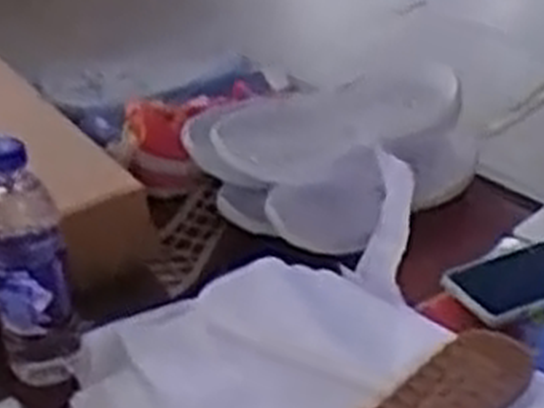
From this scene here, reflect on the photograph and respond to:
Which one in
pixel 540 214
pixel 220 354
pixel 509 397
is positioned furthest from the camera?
pixel 540 214

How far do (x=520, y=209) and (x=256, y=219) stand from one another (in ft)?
0.910

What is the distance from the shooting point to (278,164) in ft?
3.903

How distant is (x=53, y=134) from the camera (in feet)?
3.812

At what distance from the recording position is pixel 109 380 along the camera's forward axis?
0.996 meters

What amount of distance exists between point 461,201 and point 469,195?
17 mm

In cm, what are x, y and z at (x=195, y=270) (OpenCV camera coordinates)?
(-7.4, 6.4, 115.9)

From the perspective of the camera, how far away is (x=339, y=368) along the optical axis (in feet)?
3.128

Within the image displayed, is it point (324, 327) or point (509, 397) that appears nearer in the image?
point (509, 397)

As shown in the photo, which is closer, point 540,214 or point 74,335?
point 74,335

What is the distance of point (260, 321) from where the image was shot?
1.009 meters

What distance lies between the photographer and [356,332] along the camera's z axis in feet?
3.263

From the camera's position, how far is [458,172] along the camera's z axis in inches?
48.92

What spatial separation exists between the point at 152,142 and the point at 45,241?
0.277 meters

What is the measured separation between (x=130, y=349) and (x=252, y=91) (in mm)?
425

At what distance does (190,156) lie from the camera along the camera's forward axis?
1.222 meters

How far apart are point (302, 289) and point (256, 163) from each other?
0.182 meters

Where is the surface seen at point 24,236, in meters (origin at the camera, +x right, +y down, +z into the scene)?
(-0.203, 0.027, 1.000)

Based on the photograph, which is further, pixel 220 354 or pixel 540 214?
pixel 540 214

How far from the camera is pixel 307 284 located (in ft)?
3.464

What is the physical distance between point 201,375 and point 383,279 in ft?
0.626

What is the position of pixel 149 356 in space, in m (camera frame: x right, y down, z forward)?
(-0.102, 0.127, 1.000)

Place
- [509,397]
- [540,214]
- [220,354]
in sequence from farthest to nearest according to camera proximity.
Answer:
[540,214] > [220,354] > [509,397]
